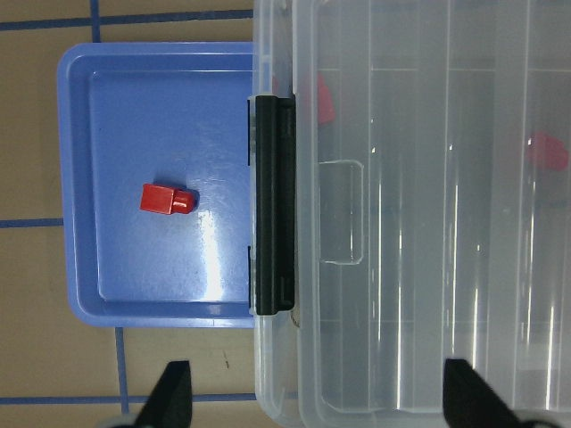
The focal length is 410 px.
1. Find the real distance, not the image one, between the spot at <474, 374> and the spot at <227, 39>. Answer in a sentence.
It comes to 46.4 centimetres.
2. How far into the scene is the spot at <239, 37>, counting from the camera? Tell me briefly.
Maybe 49.1 centimetres.
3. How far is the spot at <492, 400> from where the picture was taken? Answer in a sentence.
I'd say 11.5 centimetres.
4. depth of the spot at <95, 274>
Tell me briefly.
Roughly 51.8 centimetres.
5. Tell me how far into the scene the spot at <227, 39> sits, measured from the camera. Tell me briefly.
About 49.2 centimetres.
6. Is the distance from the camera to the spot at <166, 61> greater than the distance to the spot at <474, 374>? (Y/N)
Y
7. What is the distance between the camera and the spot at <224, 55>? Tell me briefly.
Looks like 47.1 centimetres.
